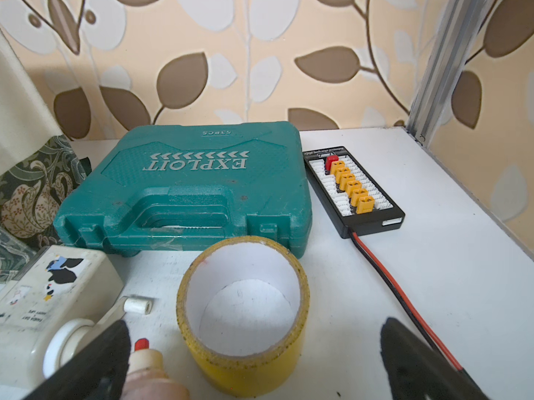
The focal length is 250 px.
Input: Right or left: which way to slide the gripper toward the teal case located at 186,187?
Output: Hmm, left.
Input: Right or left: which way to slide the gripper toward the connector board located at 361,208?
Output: Hmm, right.
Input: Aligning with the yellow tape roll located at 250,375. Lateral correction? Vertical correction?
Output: Move 2mm to the right and 59mm down to align with the yellow tape roll located at 250,375.
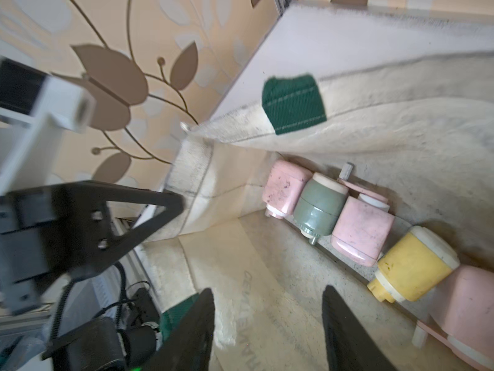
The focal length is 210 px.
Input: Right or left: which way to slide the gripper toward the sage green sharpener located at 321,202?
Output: Hmm, right.
